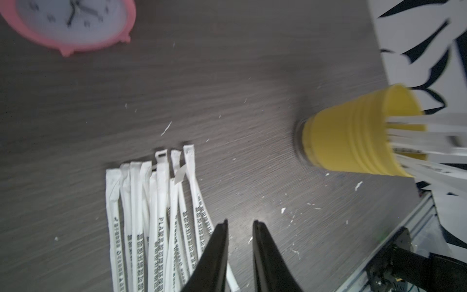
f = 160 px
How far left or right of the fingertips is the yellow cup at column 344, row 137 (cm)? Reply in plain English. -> 14.9 cm right, roughly.
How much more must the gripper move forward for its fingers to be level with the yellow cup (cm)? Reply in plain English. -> Roughly 14.3 cm ahead of the tips.
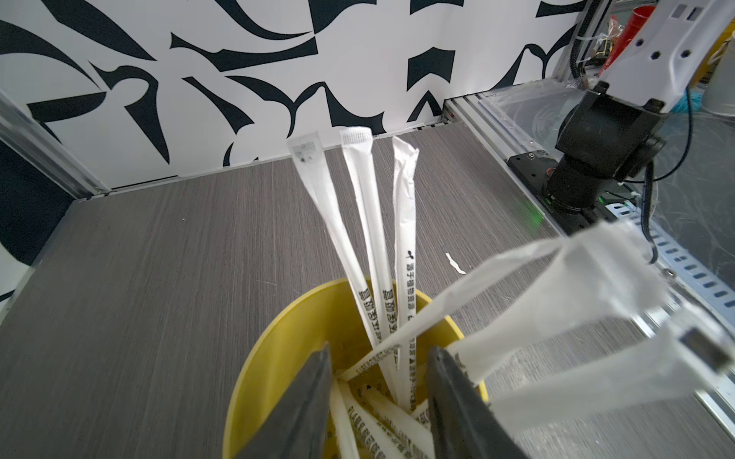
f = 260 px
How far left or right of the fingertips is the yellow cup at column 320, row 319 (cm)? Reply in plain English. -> 3.4 cm left, roughly.
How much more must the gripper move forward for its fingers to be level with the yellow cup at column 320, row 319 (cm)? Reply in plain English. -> Roughly 5.3 cm ahead of the tips.
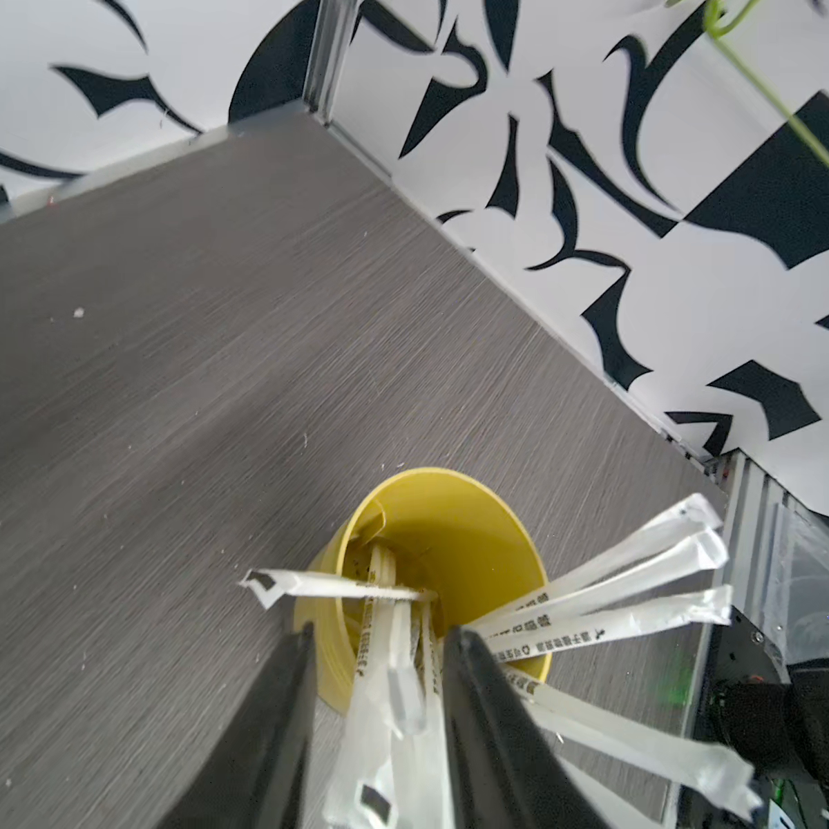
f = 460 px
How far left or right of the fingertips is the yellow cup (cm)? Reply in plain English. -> 6.1 cm right, roughly.
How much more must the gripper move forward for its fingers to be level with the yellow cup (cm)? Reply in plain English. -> Roughly 14.6 cm ahead of the tips.
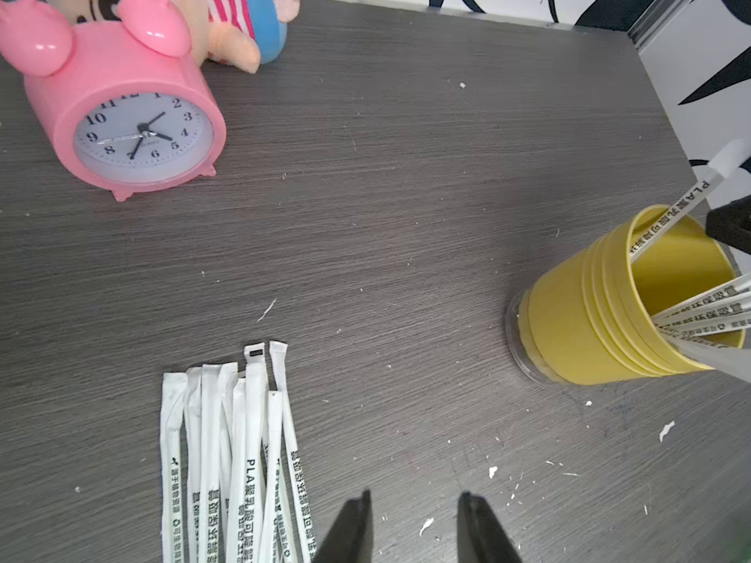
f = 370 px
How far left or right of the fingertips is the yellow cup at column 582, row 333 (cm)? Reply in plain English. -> 13.2 cm right, roughly.
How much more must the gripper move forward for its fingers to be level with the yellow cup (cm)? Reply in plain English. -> Roughly 18.0 cm ahead of the tips.
